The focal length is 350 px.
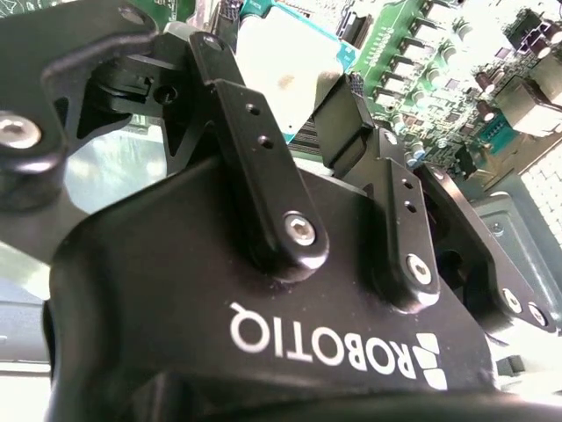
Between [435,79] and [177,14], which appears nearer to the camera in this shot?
[177,14]

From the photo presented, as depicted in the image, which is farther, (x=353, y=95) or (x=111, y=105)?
(x=353, y=95)

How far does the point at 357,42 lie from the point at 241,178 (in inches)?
5.68

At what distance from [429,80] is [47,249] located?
0.680 ft

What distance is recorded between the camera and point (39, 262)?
61 millimetres

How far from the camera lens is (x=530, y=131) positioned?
7.81 inches

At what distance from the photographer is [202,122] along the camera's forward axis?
0.095m

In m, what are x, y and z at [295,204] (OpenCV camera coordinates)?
(0.003, -0.001, 0.073)

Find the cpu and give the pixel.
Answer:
(286,65)

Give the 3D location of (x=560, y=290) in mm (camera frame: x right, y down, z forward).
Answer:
(147, 42, 180)

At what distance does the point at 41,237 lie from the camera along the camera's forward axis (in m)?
0.063

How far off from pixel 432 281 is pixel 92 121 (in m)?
0.108

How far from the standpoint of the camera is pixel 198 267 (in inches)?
2.42

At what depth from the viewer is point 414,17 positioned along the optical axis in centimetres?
17.4

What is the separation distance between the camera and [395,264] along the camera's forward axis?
77 mm

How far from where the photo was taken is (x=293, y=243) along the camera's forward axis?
0.214 feet

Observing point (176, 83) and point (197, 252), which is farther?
point (176, 83)
